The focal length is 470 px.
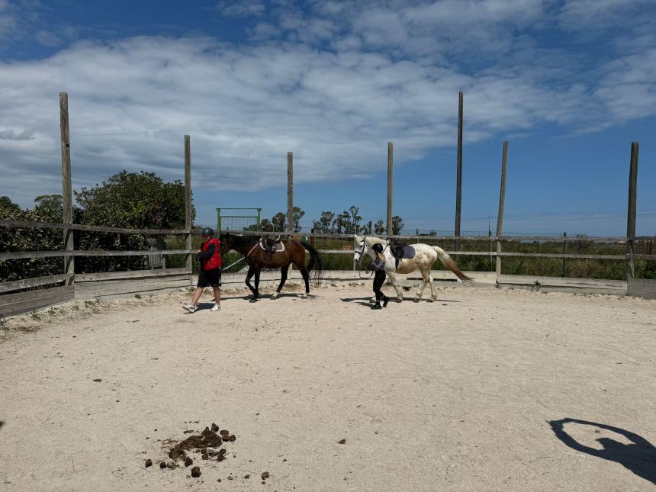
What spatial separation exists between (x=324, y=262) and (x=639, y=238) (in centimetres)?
869

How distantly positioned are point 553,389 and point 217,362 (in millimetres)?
3727

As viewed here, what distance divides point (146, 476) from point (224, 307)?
6.56 m

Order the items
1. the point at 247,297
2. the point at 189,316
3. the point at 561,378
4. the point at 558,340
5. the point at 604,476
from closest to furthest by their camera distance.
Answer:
the point at 604,476, the point at 561,378, the point at 558,340, the point at 189,316, the point at 247,297

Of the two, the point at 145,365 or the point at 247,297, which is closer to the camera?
the point at 145,365

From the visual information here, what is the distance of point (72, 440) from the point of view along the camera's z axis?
354 cm

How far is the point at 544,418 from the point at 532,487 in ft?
4.04

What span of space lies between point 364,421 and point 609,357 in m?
4.01

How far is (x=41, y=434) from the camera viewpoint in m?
3.63

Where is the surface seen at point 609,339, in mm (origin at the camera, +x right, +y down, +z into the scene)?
(4286, 1431, 7176)

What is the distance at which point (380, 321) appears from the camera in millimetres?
8430

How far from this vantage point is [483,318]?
8906 mm

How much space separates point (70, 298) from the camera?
9.06 metres

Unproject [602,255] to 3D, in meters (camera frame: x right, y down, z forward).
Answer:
(7.57, 0.27, 12.96)

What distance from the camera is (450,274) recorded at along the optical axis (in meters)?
14.4

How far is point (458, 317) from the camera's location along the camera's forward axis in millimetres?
8945

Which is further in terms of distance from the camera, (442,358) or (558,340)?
(558,340)

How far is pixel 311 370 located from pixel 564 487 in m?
2.93

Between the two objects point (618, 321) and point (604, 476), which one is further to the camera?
point (618, 321)

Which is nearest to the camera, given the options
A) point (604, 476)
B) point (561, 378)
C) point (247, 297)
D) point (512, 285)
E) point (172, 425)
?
point (604, 476)

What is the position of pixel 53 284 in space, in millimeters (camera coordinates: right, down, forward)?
(-5592, 791, 9570)

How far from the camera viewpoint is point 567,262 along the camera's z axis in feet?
49.3

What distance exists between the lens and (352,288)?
43.8ft
